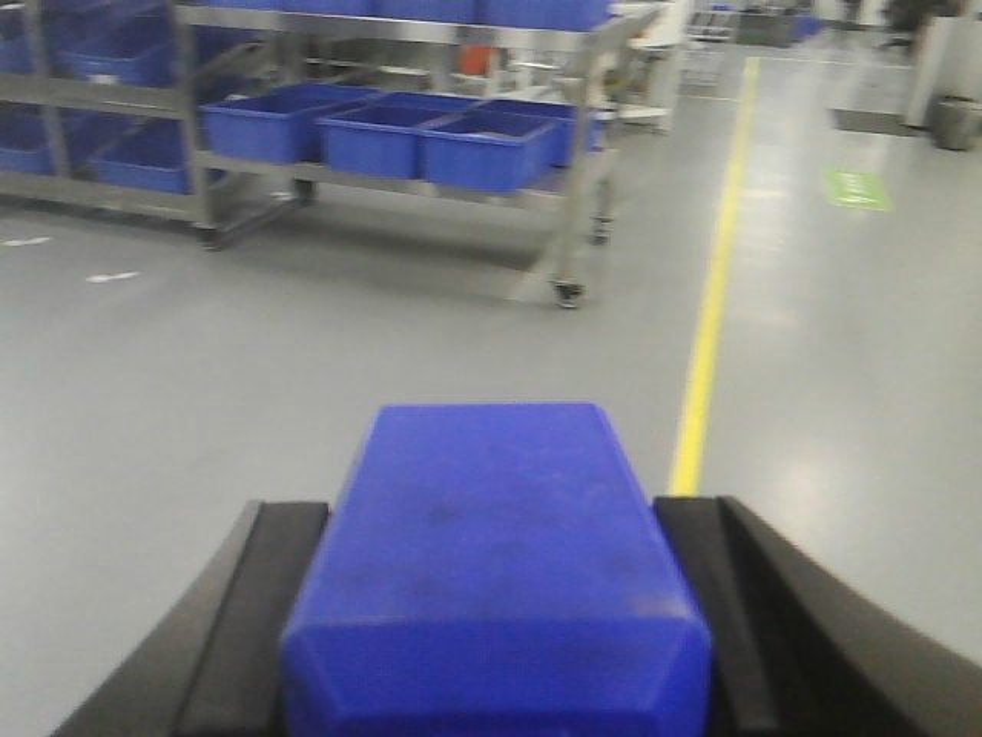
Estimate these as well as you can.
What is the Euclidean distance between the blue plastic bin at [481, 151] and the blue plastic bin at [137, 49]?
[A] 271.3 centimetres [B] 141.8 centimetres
[B]
